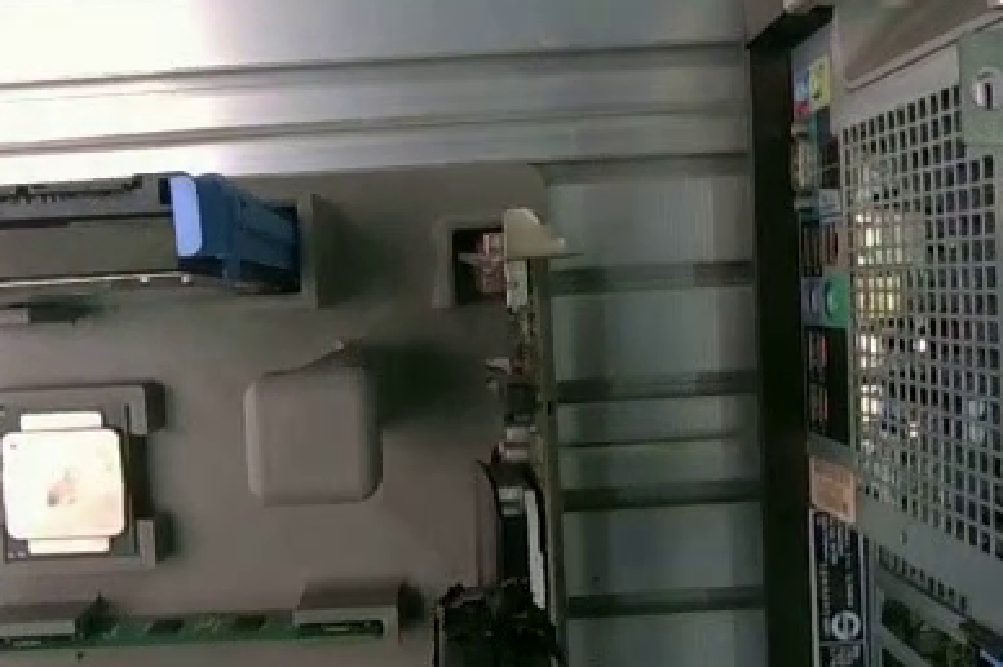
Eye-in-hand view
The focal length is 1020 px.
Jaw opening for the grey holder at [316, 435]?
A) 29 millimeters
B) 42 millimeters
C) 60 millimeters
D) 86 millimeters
A)
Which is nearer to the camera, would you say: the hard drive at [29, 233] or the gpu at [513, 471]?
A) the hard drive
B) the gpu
A)
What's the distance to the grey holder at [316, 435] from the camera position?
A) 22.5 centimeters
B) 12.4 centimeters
A)
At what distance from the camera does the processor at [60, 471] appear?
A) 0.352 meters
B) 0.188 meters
A)
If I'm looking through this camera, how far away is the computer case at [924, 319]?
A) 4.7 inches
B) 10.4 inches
B)
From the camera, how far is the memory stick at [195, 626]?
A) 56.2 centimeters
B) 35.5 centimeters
B)
